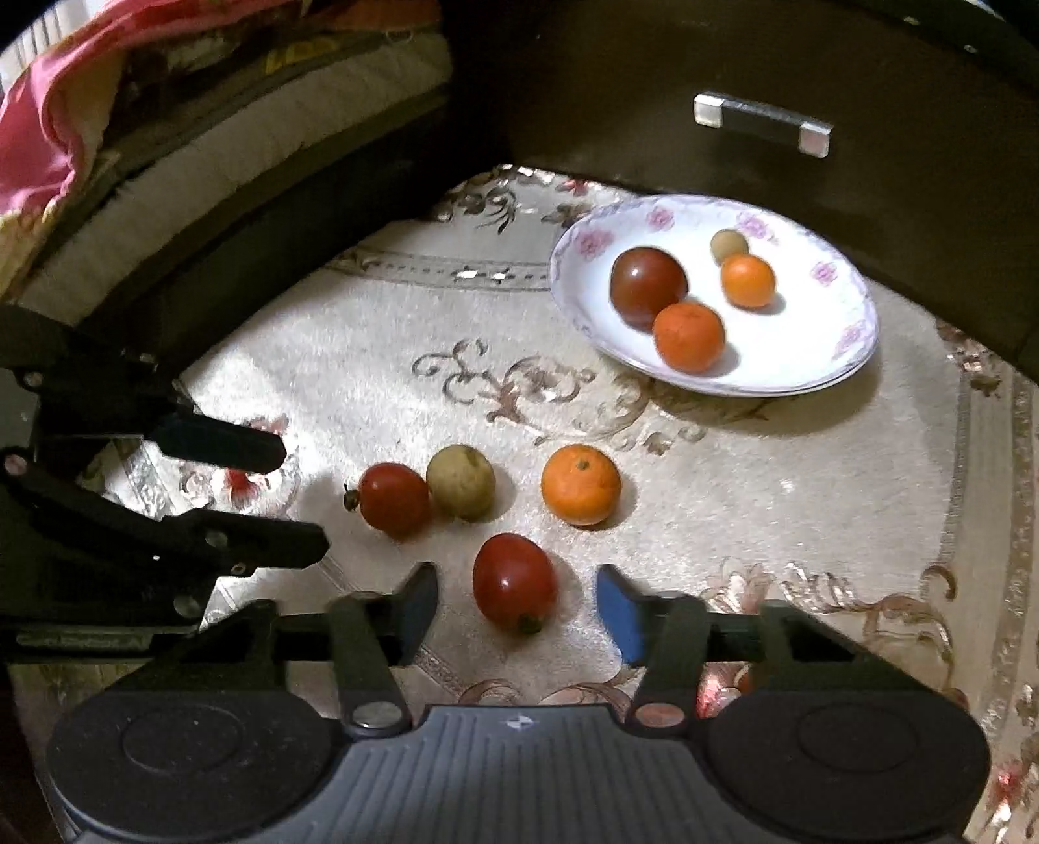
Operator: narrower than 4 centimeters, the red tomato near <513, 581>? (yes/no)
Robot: Yes
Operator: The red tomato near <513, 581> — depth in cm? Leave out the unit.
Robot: 13.2
